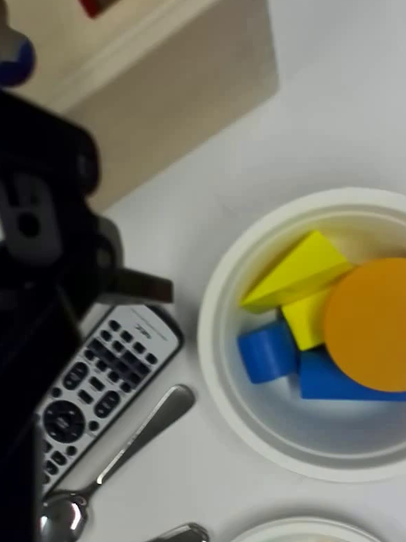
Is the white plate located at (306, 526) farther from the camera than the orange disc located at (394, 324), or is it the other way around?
the white plate
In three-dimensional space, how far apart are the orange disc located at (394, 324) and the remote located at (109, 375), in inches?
7.0 inches
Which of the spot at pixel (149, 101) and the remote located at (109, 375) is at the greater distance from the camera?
the remote located at (109, 375)
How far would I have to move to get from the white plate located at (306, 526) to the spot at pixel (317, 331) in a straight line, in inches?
5.3 inches
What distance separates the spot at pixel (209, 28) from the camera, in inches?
7.8 inches
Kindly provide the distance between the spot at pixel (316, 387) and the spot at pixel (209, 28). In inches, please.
7.5 inches
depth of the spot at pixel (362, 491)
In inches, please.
12.7 inches
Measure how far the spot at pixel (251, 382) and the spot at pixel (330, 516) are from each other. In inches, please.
4.8 inches
